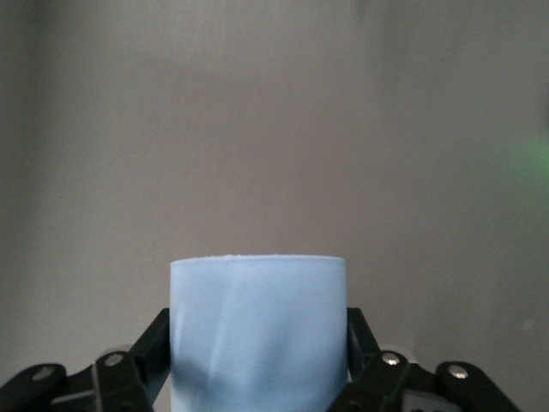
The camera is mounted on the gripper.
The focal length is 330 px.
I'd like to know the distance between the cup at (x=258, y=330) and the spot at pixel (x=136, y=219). 0.460 metres
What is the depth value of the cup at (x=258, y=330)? 0.107 metres
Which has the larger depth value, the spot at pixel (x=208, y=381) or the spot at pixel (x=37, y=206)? the spot at pixel (x=37, y=206)
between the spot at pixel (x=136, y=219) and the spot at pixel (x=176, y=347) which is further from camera the spot at pixel (x=136, y=219)
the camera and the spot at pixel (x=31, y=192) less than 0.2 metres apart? no
